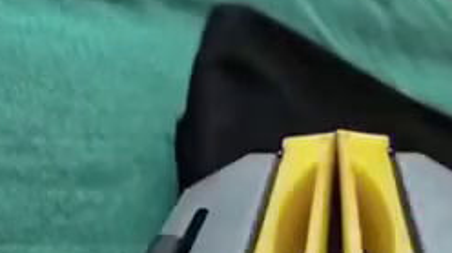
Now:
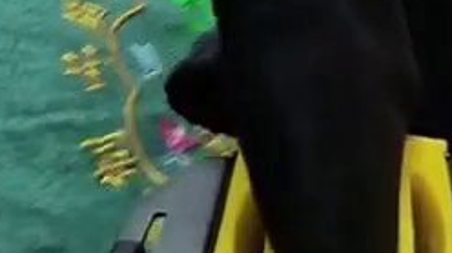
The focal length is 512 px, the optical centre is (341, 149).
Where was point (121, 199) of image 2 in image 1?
hidden
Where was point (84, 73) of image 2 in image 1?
hidden
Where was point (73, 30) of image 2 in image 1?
hidden
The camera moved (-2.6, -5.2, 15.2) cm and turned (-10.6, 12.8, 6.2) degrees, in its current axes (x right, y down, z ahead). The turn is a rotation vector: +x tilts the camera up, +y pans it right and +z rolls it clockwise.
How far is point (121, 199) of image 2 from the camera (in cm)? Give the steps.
In image 1: hidden, so can't triangulate
Depth by eye ≈ 28.7 cm
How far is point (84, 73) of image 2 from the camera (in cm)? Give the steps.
In image 1: hidden, so can't triangulate
Depth by eye ≈ 31.3 cm
